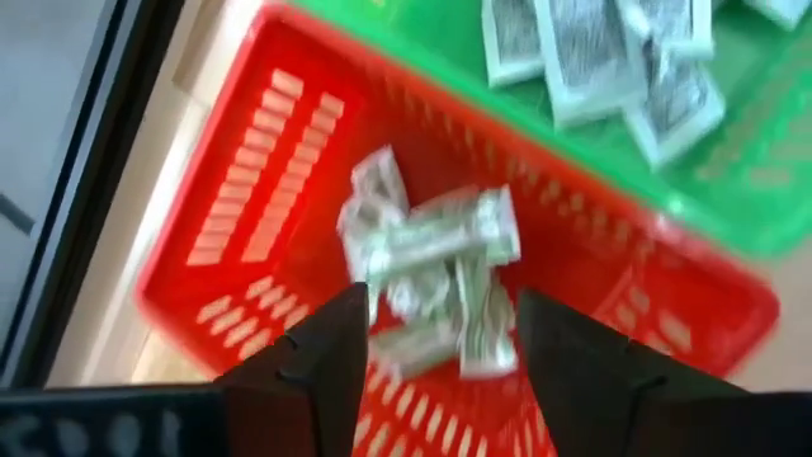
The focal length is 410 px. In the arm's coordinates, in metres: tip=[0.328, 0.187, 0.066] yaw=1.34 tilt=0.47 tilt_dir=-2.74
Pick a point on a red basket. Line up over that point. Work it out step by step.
Red basket: pixel (246, 265)
Where the gripper would land: (468, 289)
Offset right in the image ≈ -0.093 m
Offset up in the image ≈ 0.008 m
Image right, in the arm's axes = (cos(yaw), sin(yaw)) = (cos(1.34), sin(1.34)) = (0.229, 0.973)
Image up, in the arm's axes = (-sin(yaw), cos(yaw)) = (-0.973, 0.229)
Move = offset right × image right + offset up × image up = -0.093 × (0.229, 0.973) + 0.008 × (-0.973, 0.229) = (-0.029, -0.089) m
Target = tip + move = (0.328, 0.187) + (-0.029, -0.089) = (0.299, 0.098) m
Length of the move = √((-0.029)² + (-0.089)²) = 0.094 m
Already lined up (within 0.02 m)? 0.094 ≥ 0.02, so no
